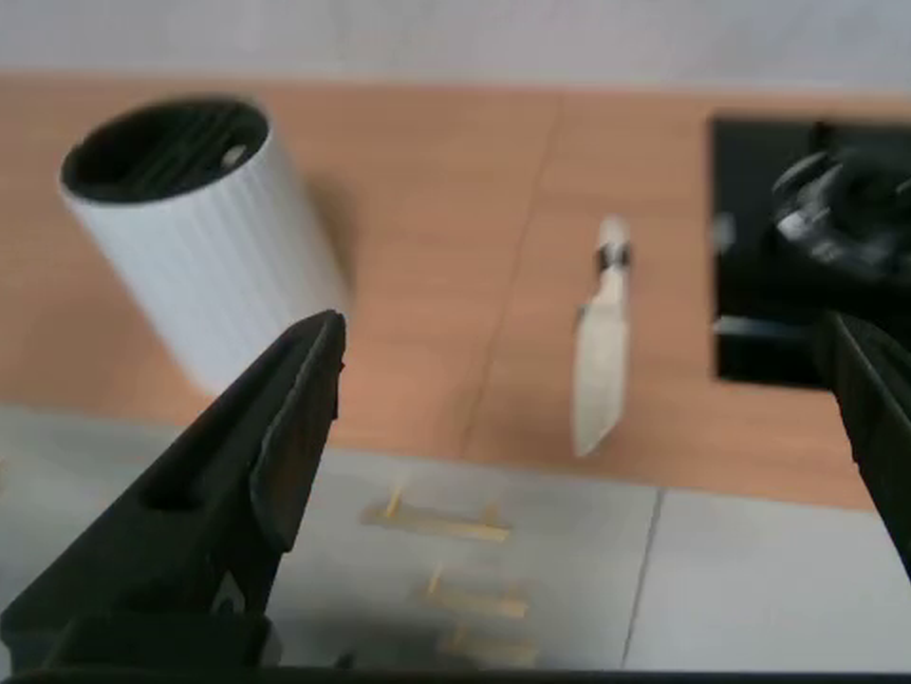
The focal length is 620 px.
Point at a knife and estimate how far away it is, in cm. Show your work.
Position in the image: (600, 367)
Opposite edges: (577, 335), (628, 339)
Size in pixels = √((628 − 577)² + (339 − 335)²) = 51 px
True size ≈ 4.0 cm
Distance from the camera = focal length × true size / size in pixels = 620 × 4.0 / 51 = 48.6 cm
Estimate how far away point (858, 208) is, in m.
0.576
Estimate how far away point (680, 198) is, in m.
0.598
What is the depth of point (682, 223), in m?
0.578
